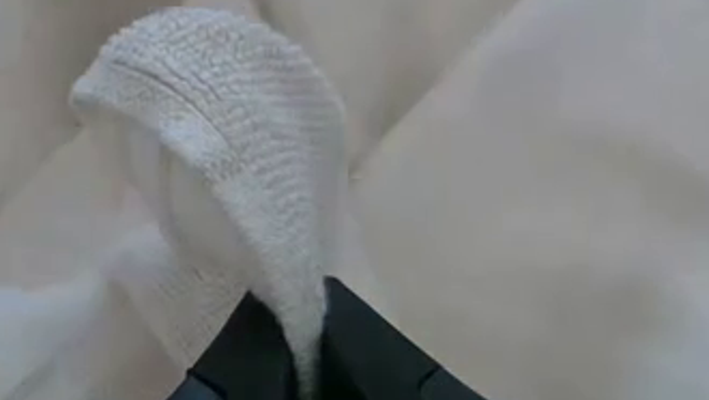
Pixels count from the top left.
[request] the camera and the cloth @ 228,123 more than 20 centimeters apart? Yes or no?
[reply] No
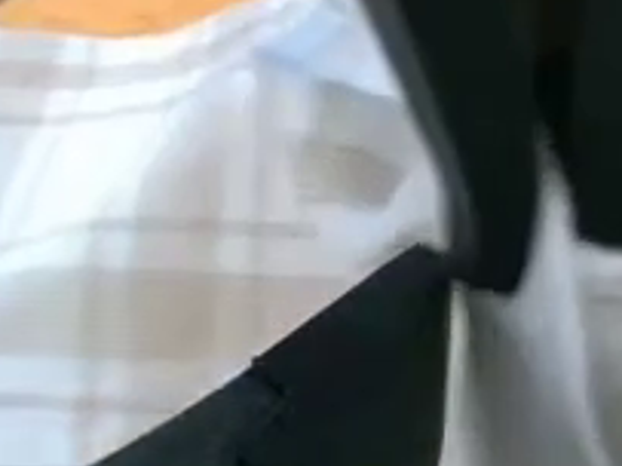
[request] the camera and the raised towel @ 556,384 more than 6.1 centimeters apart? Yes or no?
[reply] Yes
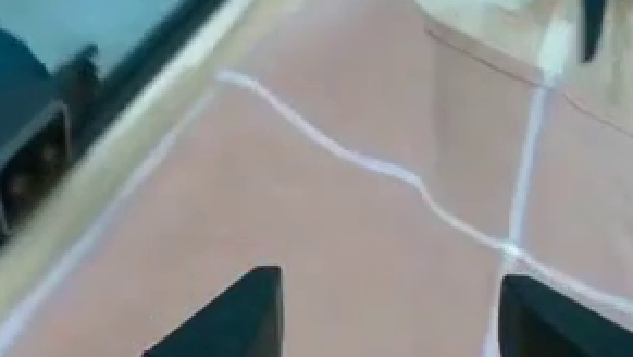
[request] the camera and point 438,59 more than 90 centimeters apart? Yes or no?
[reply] No
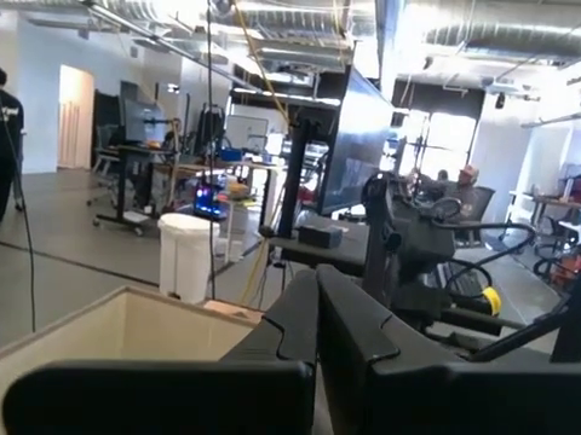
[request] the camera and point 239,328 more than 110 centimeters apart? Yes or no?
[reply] No
